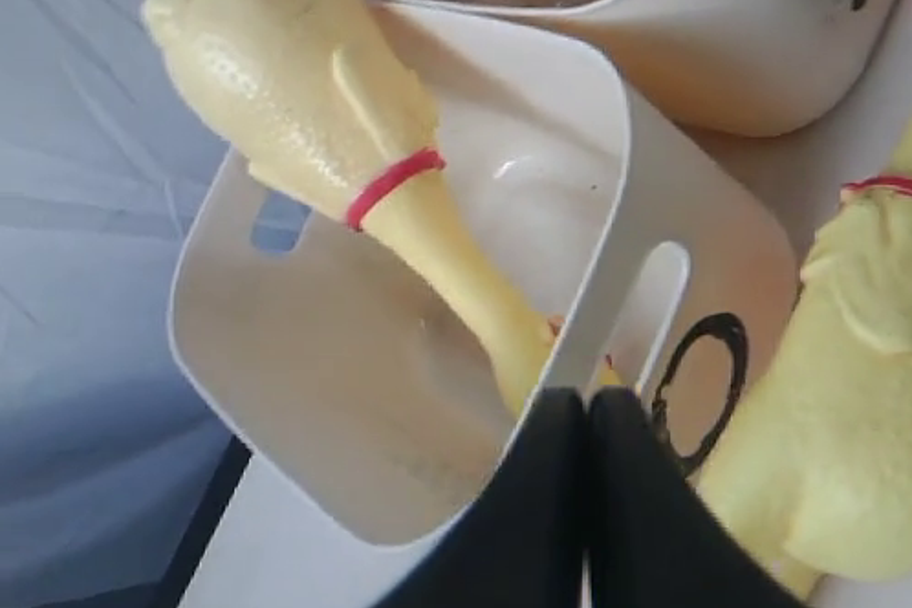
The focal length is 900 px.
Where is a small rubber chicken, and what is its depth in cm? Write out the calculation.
Location: (266, 33)
Opposite edges: (249, 167), (411, 69)
Size in the image = √((411 − 249)² + (167 − 69)²) = 189 px
Actual size ≈ 8.0 cm
Distance = focal length × actual size ÷ size in the image = 900 × 8.0 ÷ 189 = 38.1 cm
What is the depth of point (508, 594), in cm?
7.1
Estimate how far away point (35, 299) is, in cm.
61.9
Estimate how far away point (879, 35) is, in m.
0.39
